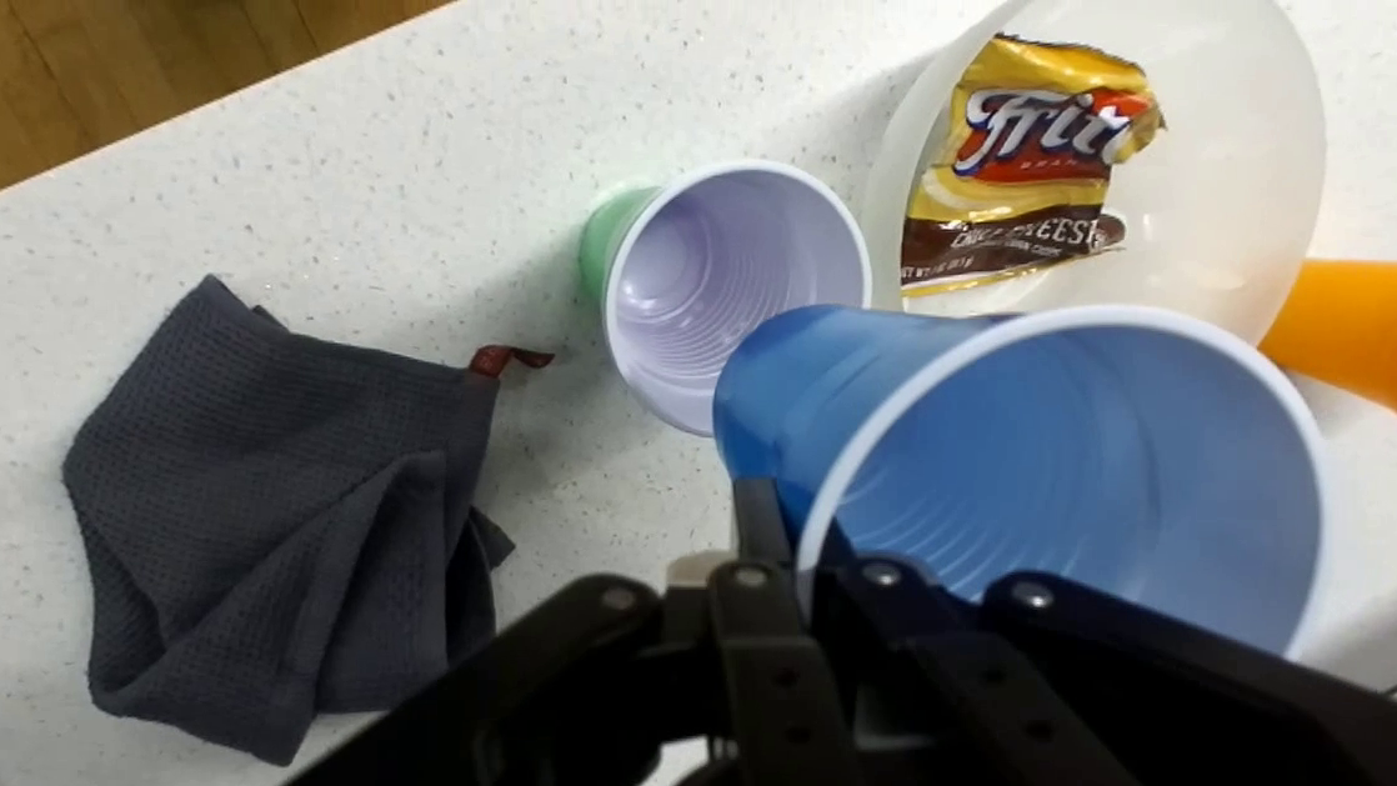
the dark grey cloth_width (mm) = 185
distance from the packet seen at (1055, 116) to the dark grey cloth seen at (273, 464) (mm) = 353
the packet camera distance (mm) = 373
